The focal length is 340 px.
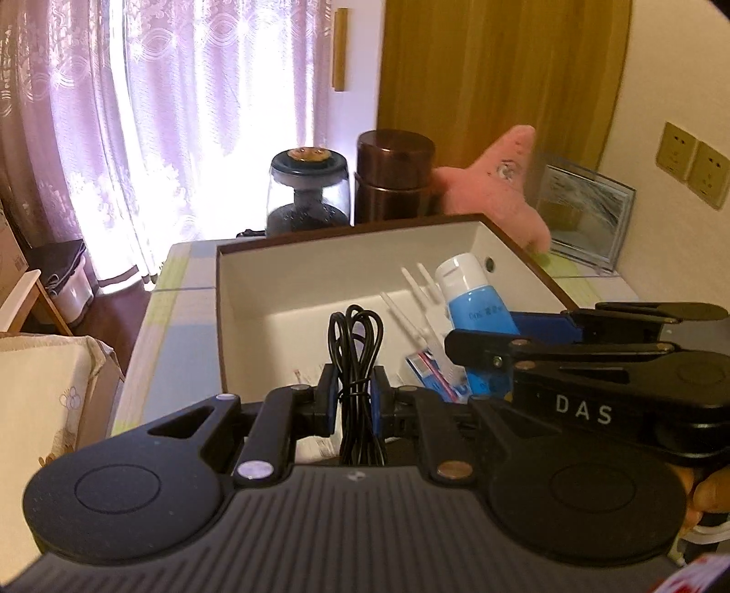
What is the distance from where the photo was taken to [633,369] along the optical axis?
78mm

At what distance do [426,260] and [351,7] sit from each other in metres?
0.581

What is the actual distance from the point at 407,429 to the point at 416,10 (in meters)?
0.513

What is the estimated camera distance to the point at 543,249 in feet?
1.685

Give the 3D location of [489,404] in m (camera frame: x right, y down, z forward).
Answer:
(0.038, 0.033, 0.089)

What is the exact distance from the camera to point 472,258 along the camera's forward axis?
19.0 centimetres

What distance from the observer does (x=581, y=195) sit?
1.704ft

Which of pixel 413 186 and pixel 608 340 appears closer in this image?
pixel 608 340

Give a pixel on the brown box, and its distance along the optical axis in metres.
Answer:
[283,273], 0.392 metres

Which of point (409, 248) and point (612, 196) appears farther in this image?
point (612, 196)

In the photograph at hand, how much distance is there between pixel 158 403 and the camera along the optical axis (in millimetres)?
317

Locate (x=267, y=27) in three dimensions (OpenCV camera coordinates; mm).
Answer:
(-331, -974, 948)

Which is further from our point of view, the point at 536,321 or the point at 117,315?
the point at 117,315

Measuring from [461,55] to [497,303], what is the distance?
436 mm

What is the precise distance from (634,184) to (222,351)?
2.428 feet

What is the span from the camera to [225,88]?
1.076 meters

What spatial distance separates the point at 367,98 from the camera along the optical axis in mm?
500

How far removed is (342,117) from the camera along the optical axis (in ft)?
2.589

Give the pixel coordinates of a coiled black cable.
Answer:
(358, 360)

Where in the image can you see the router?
(422,296)
